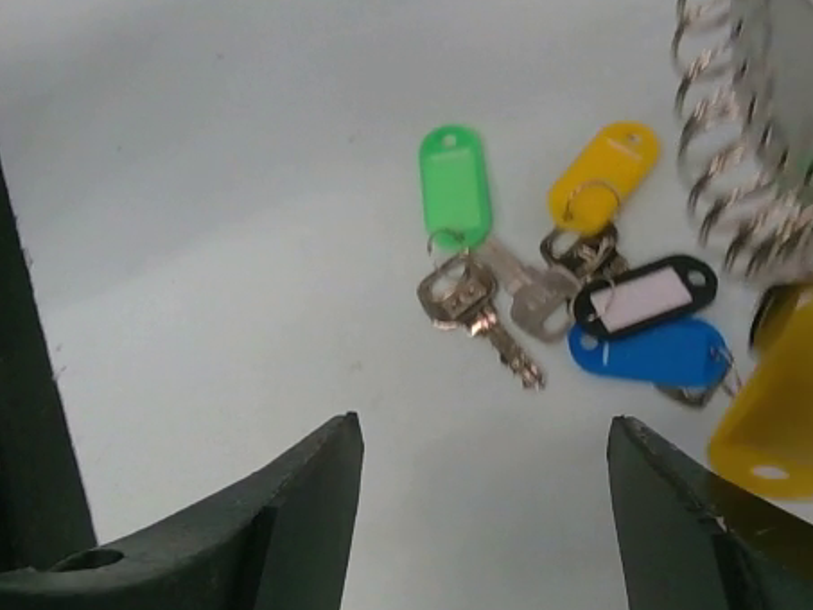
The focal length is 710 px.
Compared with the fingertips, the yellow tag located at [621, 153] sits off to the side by 0.046 metres to the right.
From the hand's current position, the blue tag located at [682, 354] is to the right.
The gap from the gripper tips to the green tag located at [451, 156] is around 0.128 metres.
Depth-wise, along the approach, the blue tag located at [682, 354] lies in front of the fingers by 0.056 metres.
